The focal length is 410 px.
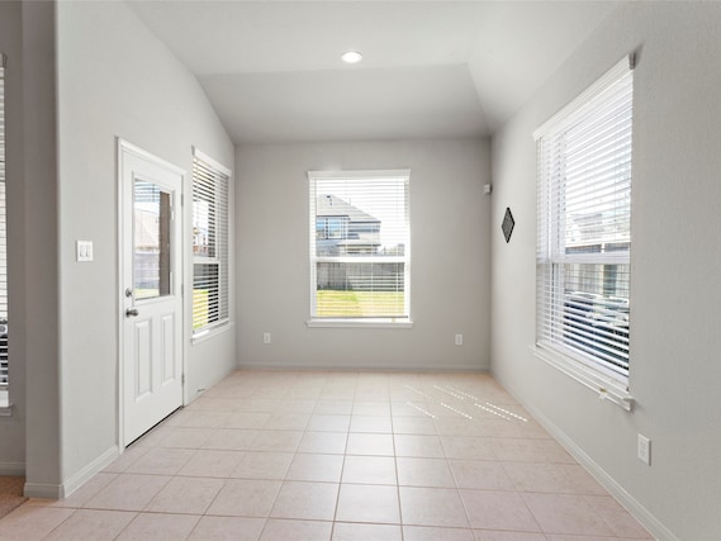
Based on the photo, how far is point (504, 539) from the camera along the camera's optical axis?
1.90m

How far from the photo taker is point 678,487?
1786 mm

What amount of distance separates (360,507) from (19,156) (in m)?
2.75

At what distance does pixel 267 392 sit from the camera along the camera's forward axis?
400cm

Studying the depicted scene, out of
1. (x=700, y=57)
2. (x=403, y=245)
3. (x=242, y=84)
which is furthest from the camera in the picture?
(x=403, y=245)

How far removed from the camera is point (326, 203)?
4.82 metres

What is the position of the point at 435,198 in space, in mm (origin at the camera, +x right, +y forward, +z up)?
(851, 4698, 825)

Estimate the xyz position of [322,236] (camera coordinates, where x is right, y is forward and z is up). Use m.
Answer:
(-0.45, 4.85, 0.41)

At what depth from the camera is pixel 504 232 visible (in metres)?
4.13

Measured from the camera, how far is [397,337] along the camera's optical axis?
4772 millimetres

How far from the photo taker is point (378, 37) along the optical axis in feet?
10.6

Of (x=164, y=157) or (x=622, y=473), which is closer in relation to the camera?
(x=622, y=473)

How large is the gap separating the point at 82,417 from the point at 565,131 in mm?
3630

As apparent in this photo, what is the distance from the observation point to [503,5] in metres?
2.83

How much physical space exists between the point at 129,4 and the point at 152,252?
67.3 inches

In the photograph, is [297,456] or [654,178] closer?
[654,178]

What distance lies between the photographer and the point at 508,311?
4.09 meters

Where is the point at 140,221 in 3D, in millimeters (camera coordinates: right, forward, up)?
(-1594, 2927, 357)

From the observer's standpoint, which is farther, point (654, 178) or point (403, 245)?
point (403, 245)

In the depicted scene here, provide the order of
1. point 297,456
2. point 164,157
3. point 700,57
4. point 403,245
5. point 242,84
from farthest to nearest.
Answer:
point 403,245 > point 242,84 > point 164,157 > point 297,456 > point 700,57

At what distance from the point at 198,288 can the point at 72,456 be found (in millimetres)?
1925

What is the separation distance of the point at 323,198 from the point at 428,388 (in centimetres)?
242

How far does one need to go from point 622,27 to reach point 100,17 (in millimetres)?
2994
